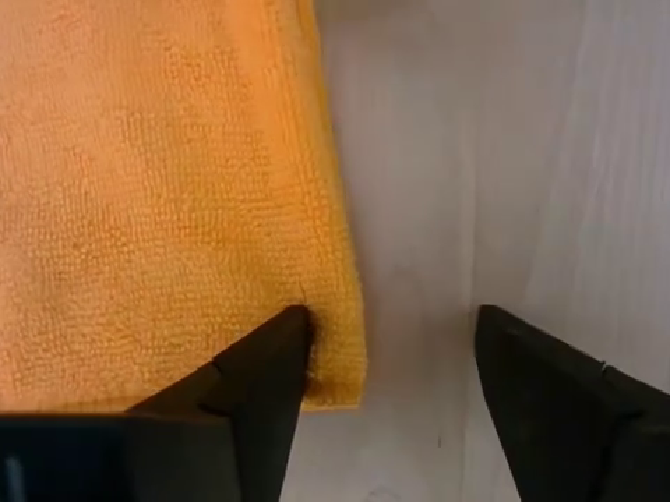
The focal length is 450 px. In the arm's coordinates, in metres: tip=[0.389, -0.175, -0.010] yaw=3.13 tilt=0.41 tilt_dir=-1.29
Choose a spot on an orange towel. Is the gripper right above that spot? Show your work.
Orange towel: at (124, 221)
Where the gripper would land: (391, 334)
Error right in the image ≈ -0.063 m
Error up in the image ≈ 0.028 m
Image right, in the arm's axes = (cos(yaw), sin(yaw)) = (cos(3.13), sin(3.13)) = (-1.000, 0.012)
Image up, in the arm's axes = (-sin(yaw), cos(yaw)) = (-0.012, -1.000)
Move = error right * image right + error up * image up = -0.063 * (-1.000, 0.012) + 0.028 * (-0.012, -1.000) = (0.063, -0.029) m
Goal = tip + move = (0.389, -0.175) + (0.063, -0.029) = (0.452, -0.204) m
Distance to move = sqrt(0.063^2 + (-0.029)^2) = 0.069 m
Lined up (within 0.02 m)? 0.069 >= 0.02, so no
